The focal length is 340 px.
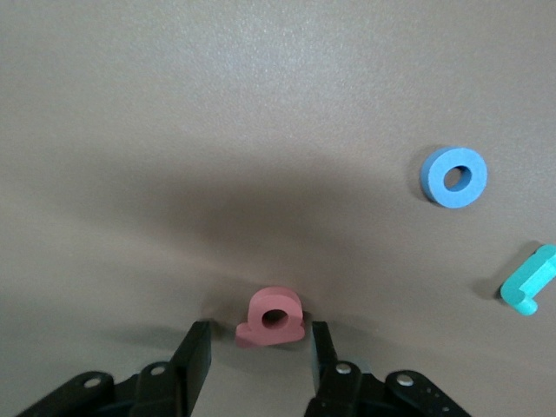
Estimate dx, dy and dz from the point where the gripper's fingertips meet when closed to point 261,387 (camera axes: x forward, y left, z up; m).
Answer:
(0.001, -0.001, -0.024)

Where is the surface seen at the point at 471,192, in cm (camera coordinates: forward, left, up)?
(13.7, -7.8, 0.8)

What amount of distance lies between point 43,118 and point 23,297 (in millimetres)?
81

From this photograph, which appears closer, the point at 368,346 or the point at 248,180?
the point at 248,180

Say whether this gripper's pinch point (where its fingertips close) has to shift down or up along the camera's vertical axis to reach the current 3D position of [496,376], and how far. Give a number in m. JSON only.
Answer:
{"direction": "down", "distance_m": 0.020}

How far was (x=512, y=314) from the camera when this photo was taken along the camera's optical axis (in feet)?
0.519

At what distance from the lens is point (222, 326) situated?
0.511 feet

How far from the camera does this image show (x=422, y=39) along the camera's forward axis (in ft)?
0.419

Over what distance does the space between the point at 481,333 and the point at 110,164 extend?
18.5cm

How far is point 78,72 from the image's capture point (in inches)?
5.02

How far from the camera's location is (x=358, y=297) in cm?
15.4

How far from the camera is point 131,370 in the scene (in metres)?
0.161

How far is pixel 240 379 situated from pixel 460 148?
0.472ft

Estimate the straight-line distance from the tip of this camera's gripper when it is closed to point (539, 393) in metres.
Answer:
0.144

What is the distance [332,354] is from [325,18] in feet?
0.416

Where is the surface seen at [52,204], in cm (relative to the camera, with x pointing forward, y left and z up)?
(14.0, 9.6, 0.3)

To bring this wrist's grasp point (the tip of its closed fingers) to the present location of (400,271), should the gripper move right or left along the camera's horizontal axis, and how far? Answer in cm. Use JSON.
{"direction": "right", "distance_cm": 6.4}

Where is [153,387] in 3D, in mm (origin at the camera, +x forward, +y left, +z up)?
(105, 40, -55)

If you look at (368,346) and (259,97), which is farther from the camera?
(368,346)

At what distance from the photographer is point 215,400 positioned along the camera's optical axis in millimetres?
166

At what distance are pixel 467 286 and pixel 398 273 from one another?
0.034m

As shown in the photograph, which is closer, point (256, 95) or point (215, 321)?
point (256, 95)

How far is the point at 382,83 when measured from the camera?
0.131m

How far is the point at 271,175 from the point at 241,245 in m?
0.033

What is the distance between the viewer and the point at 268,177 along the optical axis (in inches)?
5.48
